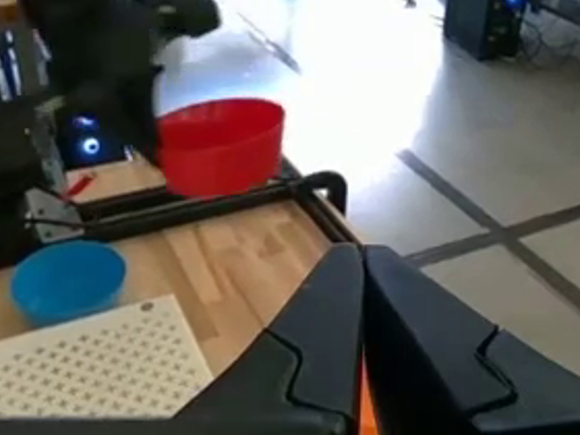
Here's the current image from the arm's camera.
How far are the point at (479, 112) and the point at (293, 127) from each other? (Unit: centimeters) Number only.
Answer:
90
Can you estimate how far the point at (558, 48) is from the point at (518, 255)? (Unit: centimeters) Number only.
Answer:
208
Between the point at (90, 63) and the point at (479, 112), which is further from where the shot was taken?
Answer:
point at (479, 112)
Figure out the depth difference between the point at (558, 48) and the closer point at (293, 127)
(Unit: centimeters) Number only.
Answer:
84
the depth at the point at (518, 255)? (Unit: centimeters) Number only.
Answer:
222
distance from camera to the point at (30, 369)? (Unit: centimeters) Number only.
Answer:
50
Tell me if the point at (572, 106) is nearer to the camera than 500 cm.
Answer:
yes
